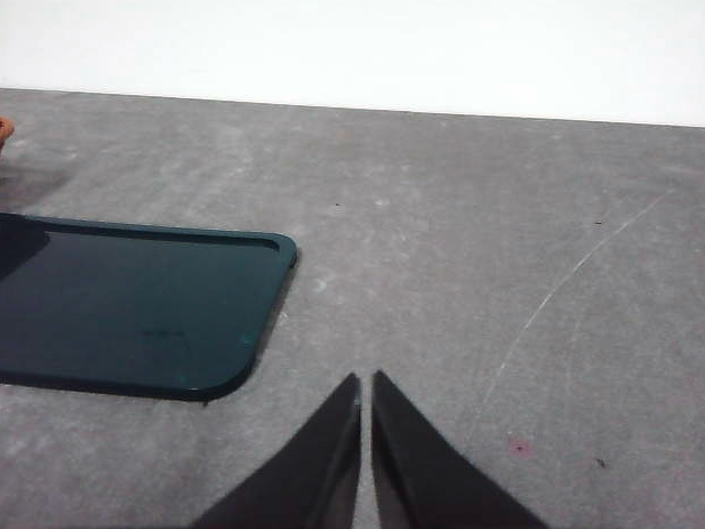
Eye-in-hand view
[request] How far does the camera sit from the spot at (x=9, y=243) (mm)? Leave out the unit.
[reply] 393
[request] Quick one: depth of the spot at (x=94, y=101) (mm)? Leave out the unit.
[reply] 714
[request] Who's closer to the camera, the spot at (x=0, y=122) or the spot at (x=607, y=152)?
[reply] spot at (x=0, y=122)
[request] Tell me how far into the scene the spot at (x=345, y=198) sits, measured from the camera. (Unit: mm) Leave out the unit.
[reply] 473
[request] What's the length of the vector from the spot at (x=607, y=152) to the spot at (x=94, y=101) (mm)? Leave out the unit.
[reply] 660
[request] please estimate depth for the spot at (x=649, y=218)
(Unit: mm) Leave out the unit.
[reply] 446
